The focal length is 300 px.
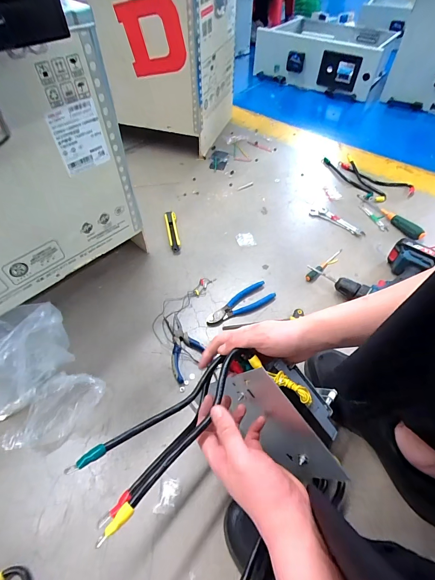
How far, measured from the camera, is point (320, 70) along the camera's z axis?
1.277 meters

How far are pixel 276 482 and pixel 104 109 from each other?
58.0 centimetres

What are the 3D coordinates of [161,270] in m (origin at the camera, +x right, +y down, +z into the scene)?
(-0.138, -0.047, 0.726)

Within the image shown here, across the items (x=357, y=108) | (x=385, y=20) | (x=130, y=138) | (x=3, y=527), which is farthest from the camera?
(x=385, y=20)

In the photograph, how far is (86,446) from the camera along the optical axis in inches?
19.59

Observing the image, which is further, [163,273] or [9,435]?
[163,273]

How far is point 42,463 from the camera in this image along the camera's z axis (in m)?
0.482

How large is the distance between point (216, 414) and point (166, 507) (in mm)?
215

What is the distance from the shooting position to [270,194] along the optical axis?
0.898 meters

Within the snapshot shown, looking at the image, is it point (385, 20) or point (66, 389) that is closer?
point (66, 389)

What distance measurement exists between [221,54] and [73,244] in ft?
2.629

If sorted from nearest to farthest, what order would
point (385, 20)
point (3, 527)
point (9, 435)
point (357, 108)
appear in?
1. point (3, 527)
2. point (9, 435)
3. point (357, 108)
4. point (385, 20)

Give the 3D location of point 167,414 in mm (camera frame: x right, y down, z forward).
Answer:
(-62, 154, 367)

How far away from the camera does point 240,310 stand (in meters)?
0.647

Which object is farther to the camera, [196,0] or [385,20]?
[385,20]

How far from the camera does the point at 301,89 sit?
1.371 meters

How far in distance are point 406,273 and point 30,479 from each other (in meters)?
0.819

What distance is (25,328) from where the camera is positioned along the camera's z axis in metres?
0.461

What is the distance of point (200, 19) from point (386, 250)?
0.765 meters

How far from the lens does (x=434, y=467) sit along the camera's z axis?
1.228 feet

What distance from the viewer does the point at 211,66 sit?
884mm

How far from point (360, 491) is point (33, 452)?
1.748 ft

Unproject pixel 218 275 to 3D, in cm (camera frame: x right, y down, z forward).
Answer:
(0.3, -3.4, 70.9)
